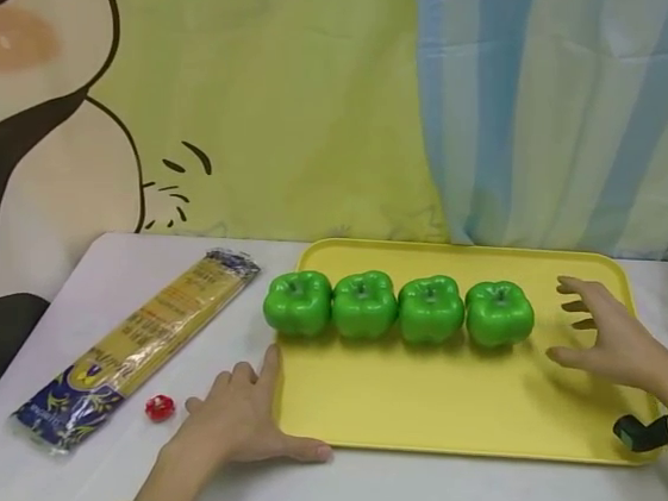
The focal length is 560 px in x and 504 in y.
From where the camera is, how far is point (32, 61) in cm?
60.8

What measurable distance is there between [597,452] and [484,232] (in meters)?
0.320

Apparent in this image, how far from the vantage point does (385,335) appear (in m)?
0.655

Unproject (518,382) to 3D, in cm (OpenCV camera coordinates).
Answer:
(20.5, 16.4, 60.2)

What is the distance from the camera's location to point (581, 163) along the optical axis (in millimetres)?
610

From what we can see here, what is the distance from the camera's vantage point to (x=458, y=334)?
0.635 m

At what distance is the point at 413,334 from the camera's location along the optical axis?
0.600 m

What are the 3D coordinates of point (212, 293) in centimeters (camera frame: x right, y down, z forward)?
(-14.3, 5.8, 70.9)

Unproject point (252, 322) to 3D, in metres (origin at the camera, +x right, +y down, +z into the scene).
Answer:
(-0.095, 0.096, 0.697)

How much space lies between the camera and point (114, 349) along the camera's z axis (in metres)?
0.656

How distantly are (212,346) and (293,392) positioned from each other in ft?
0.387

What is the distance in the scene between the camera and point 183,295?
70.3 centimetres

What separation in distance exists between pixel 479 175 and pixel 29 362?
1.854 ft

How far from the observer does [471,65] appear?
52.6cm

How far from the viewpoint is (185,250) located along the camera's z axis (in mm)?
843

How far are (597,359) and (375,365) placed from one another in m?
0.245

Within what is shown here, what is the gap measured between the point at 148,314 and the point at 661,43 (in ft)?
2.072

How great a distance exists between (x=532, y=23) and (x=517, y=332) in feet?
1.129
